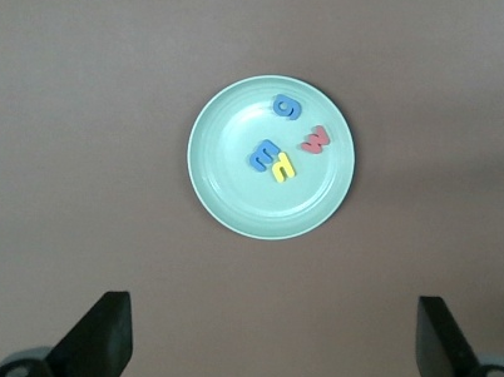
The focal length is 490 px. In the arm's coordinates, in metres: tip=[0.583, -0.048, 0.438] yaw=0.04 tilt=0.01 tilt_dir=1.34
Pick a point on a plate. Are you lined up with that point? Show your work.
Plate: pixel (270, 144)
Where the gripper would land: (297, 158)
Gap right in the picture ≈ -0.033 m
Gap up in the picture ≈ 0.017 m
Picture right, in the arm's axes = (cos(yaw), sin(yaw)) = (cos(0.04), sin(0.04)) = (0.999, 0.040)
Picture up, in the arm's axes = (-sin(yaw), cos(yaw)) = (-0.040, 0.999)
Move = gap right × picture right + gap up × picture up = -0.033 × (0.999, 0.040) + 0.017 × (-0.040, 0.999) = (-0.034, 0.016) m
Target = tip + move = (0.583, -0.048) + (-0.034, 0.016) = (0.549, -0.032) m
Length of the move = √((-0.034)² + 0.016²) = 0.038 m
Lined up (within 0.02 m)? 0.038 ≥ 0.02, so no
